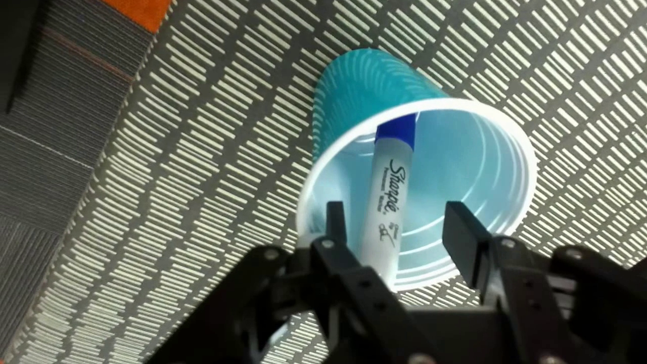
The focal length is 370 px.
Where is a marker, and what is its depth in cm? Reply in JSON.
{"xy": [382, 231], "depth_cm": 15.9}
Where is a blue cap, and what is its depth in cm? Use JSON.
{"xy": [398, 129], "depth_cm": 19.1}
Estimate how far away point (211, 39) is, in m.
0.21
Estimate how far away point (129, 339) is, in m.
0.34
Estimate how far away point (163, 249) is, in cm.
29.3
